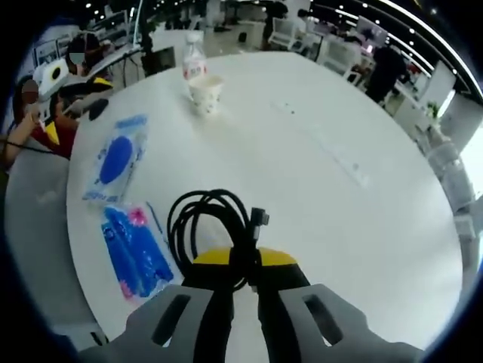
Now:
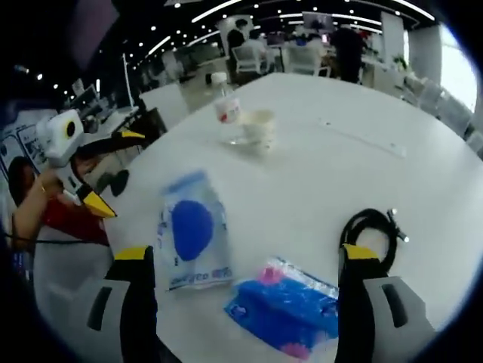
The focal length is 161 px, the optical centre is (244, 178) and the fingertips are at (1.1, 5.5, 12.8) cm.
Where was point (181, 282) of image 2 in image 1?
[89, 196]
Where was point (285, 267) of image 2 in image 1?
[149, 214]
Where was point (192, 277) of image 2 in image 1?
[96, 195]
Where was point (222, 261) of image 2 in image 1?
[117, 190]
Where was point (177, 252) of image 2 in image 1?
[99, 174]
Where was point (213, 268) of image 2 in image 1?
[111, 194]
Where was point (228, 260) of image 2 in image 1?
[122, 192]
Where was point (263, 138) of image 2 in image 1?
[203, 102]
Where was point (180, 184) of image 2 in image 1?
[128, 123]
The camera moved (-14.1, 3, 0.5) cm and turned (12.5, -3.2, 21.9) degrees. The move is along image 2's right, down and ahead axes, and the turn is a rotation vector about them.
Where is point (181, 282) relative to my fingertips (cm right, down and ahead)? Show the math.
Match in image 1: (89, 196)
Lens distortion: too large to triangulate
Depth ≈ 17.0 cm
Right of the camera ≈ -8.5 cm
Down from the camera ≈ 14.0 cm
From the fingertips = (right, down, depth) − fingertips = (-8.5, 14.0, 17.0) − (1.1, 5.5, 12.8) = (-9.6, 8.5, 4.2) cm
If I closed now, would that point be between the fingertips? no
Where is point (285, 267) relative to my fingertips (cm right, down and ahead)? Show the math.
Match in image 1: (149, 214)
Lens distortion: too large to triangulate
Depth ≈ 18.3 cm
Right of the camera ≈ 5.3 cm
Down from the camera ≈ 11.7 cm
From the fingertips = (right, down, depth) − fingertips = (5.3, 11.7, 18.3) − (1.1, 5.5, 12.8) = (4.2, 6.2, 5.5) cm
If I closed now, would that point be between the fingertips? no
